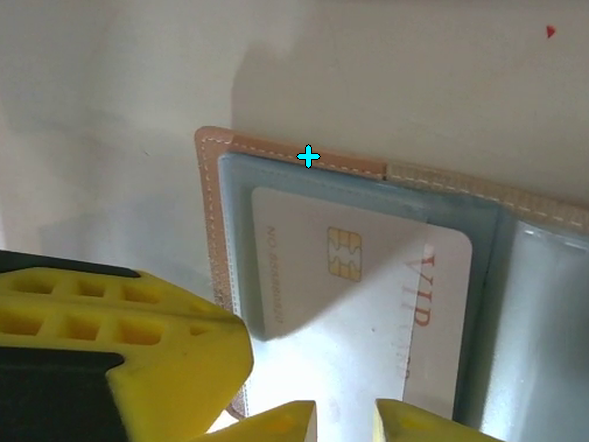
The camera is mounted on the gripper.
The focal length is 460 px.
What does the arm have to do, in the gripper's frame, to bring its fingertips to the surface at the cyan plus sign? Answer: 0.9 cm to the left, then 4.5 cm up, then 3.9 cm forward
